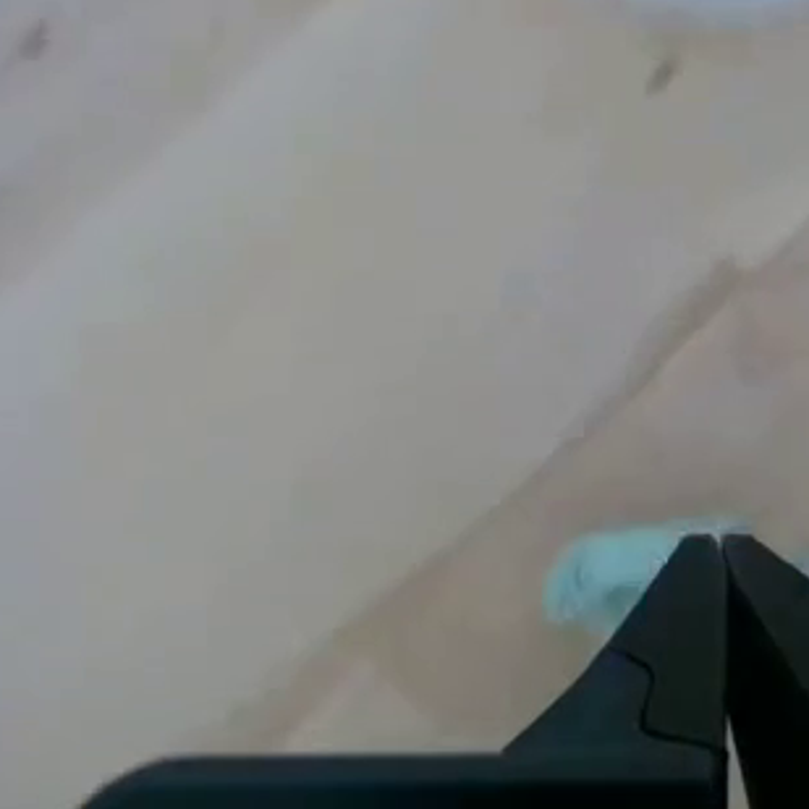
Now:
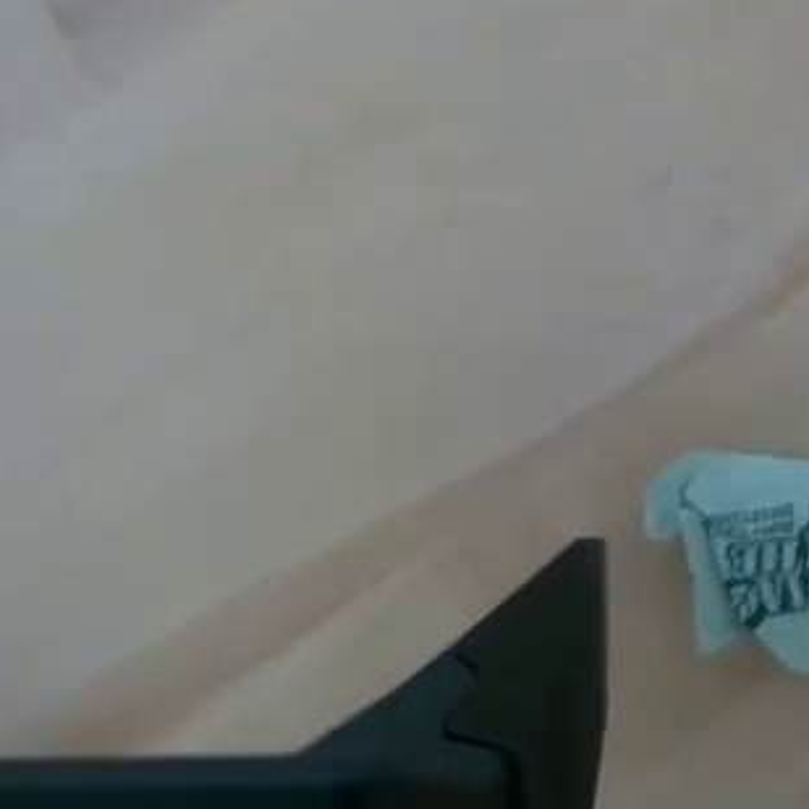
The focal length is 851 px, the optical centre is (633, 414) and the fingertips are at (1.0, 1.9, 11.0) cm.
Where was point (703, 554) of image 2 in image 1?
[608, 625]
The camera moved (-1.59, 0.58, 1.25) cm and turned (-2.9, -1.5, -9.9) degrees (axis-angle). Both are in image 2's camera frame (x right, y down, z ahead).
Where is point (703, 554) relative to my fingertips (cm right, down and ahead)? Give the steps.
In image 1: (608, 625)
Lens distortion: small
Corrected for the turn = (608, 625) rotated by (2.9, 1.5, 9.9) degrees = (599, 574)
Parallax in x = 599 - 703 = -104 px
Pixels from centre = 599 - 633 = -34 px
Depth = (focal length * move right - pixels from centre * move ahead) / parallax = (851 * (-1.59) - (-34) * 1.25) / (-104) = (-1353.09 - (-42.5)) / (-104) = -1310.59 / (-104) = 12.6 cm
Right of the camera = (x - centre x) * depth / focal length = (703 - 633) * 12.6 / 851 = 1.0 cm
Down from the camera = (y - centre y) * depth / focal length = (554 - 414) * 12.6 / 851 = 2.1 cm
From the fingertips = (right, down, depth) - fingertips = (1.0, 2.1, 12.6) - (1.0, 1.9, 11.0) = (0.0, 0.2, 1.6) cm
Between the fingers? maybe
